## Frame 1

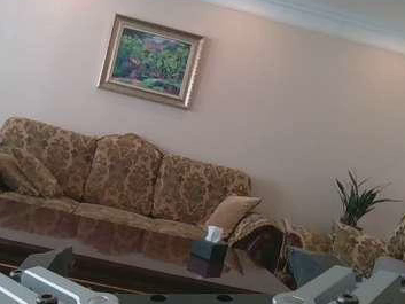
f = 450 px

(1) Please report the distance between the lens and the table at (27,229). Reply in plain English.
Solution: I'd estimate 1.84 metres.
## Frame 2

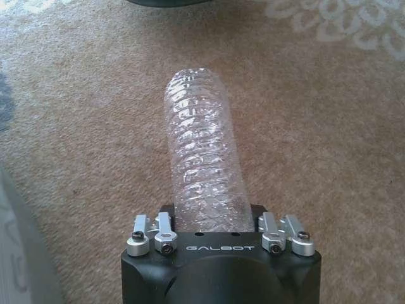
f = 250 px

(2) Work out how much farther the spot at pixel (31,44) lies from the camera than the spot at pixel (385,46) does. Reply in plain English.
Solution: Just about 0.07 metres.
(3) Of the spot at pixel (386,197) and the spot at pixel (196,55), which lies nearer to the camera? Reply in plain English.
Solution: Should be the spot at pixel (386,197).
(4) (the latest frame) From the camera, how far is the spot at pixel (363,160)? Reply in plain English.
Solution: Roughly 0.24 metres from the viewpoint.
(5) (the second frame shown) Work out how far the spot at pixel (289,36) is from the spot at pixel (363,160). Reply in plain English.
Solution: Just about 0.21 metres.
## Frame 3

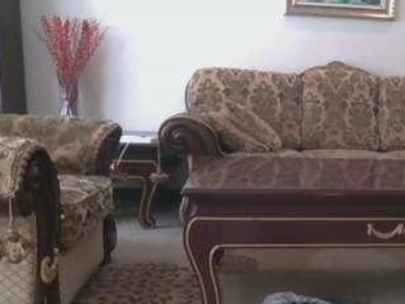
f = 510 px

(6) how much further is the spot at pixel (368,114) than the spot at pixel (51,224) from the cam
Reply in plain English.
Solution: Roughly 1.77 metres farther from the camera.
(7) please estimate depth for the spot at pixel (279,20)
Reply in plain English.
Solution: Roughly 3.69 metres from the viewpoint.
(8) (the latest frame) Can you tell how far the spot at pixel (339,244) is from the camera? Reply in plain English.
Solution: 1.67 metres, roughly.
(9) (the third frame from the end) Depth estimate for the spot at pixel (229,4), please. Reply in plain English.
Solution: I'd say 3.95 metres.
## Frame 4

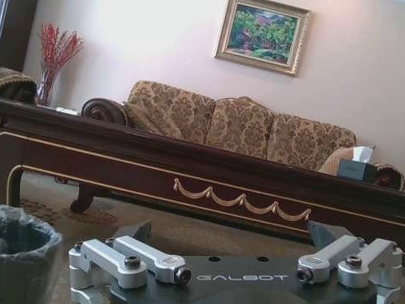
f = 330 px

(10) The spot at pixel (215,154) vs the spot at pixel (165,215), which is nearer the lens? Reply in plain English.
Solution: The spot at pixel (215,154) is the nearer one.
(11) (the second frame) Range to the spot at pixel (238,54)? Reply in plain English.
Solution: Roughly 0.34 metres from the viewpoint.
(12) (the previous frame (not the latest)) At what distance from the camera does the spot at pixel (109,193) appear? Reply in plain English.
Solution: I'd say 2.18 metres.
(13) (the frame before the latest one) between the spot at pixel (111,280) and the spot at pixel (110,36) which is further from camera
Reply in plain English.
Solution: The spot at pixel (110,36) is further away.
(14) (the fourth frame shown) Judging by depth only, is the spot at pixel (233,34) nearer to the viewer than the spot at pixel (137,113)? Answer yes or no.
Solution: no
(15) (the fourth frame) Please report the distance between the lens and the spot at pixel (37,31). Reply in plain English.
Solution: Depth: 3.26 metres.
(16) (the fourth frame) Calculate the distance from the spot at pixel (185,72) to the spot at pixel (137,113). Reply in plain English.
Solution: They're about 0.99 metres apart.
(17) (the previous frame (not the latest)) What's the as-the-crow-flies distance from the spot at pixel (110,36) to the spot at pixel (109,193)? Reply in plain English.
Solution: Straight line: 1.88 metres.
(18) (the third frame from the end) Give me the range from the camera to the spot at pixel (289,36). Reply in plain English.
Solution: Approximately 0.35 metres.
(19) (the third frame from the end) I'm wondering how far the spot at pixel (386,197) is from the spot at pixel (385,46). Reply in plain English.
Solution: Just about 0.23 metres.
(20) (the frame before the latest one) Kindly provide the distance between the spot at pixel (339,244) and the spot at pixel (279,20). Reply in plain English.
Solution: Straight line: 2.37 metres.
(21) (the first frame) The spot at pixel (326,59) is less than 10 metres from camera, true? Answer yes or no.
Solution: yes
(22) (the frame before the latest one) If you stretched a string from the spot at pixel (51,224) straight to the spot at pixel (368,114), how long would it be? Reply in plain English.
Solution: roughly 2.43 metres
